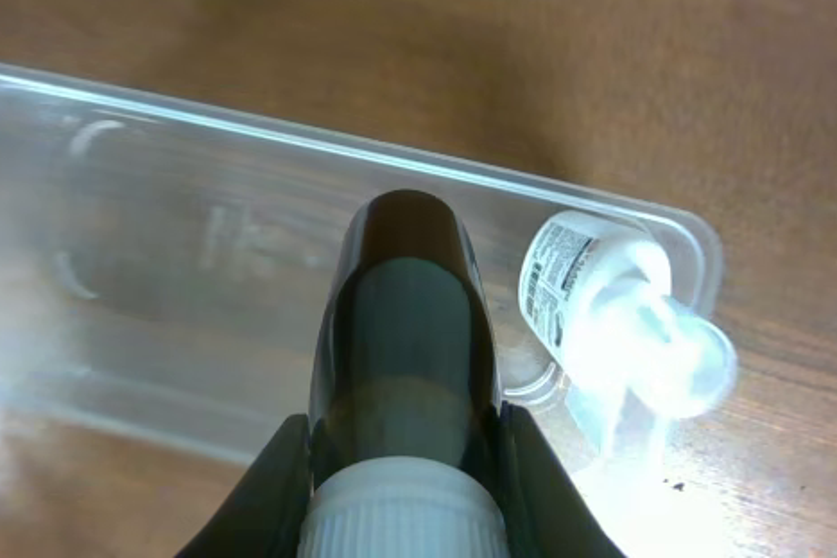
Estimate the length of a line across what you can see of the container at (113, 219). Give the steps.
Real size ~ 19.7 cm
Edge pixels: (241, 462), (313, 129)
Apparent size = sqrt((313 - 241)**2 + (462 - 129)**2) = 341 px
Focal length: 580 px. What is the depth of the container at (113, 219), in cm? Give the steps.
Depth = focal length * real size / apparent size = 580 * 19.7 / 341 = 33.5 cm
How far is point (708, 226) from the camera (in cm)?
30.2
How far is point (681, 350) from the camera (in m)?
0.172
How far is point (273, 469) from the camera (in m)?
0.073
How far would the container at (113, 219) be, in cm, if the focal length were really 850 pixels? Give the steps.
Depth = focal length * real size / apparent size = 850 * 19.7 / 341 = 49.1 cm
